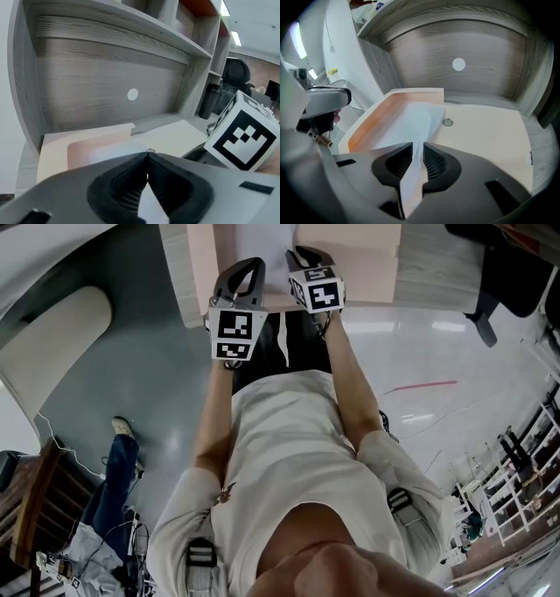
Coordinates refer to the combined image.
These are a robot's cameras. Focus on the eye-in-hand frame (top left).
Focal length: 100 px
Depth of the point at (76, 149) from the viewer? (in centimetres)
20.7 centimetres
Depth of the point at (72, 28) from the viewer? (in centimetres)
18.6 centimetres
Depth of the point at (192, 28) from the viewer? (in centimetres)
39.2 centimetres
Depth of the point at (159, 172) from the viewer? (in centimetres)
8.4 centimetres
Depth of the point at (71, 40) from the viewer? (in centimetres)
20.6 centimetres
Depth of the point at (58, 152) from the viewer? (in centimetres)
17.1 centimetres
